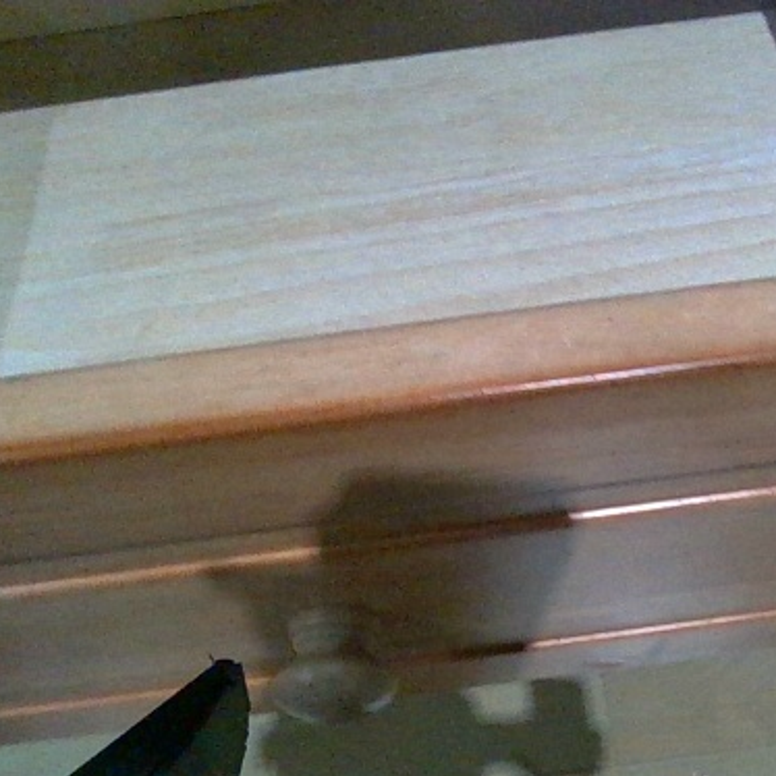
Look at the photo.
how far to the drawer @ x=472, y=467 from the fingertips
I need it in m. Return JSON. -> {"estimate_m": 0.036}
